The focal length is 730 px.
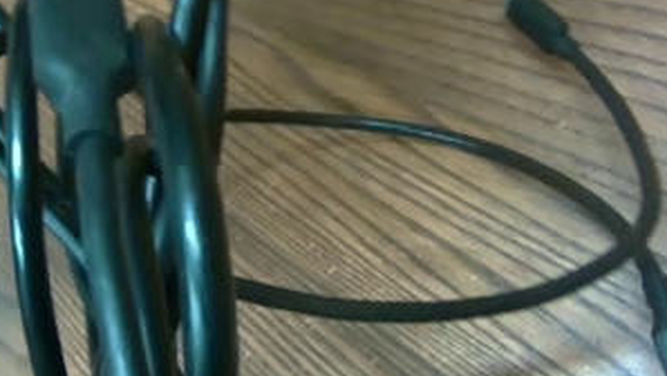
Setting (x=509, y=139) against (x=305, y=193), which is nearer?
(x=509, y=139)

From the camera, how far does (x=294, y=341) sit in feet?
0.831

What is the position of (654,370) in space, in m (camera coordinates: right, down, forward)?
(0.084, 0.049, 0.208)

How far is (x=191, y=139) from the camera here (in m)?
0.082

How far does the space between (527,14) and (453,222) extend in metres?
0.075

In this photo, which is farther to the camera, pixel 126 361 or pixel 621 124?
pixel 621 124

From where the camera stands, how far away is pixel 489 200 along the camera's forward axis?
0.245 meters

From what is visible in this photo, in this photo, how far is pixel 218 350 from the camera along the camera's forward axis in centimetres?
7.6

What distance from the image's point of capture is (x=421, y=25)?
281 millimetres

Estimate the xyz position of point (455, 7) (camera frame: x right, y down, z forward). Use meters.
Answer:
(0.043, -0.066, 0.278)

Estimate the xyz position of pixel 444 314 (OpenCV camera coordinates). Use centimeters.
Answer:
(3.3, 3.9, 23.2)

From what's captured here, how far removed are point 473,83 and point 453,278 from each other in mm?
70

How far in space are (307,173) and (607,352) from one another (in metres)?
0.118

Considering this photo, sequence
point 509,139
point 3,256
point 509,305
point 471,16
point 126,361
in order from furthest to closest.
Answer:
point 3,256 → point 471,16 → point 509,139 → point 509,305 → point 126,361

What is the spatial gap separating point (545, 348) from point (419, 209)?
60mm

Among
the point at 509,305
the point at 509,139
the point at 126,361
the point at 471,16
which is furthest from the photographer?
the point at 471,16

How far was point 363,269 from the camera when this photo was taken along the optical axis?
0.253 m

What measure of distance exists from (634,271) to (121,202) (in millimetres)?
177

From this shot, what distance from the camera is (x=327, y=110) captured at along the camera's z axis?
11.18 inches

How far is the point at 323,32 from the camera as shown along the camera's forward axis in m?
0.300

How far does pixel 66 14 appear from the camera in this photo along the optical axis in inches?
3.80
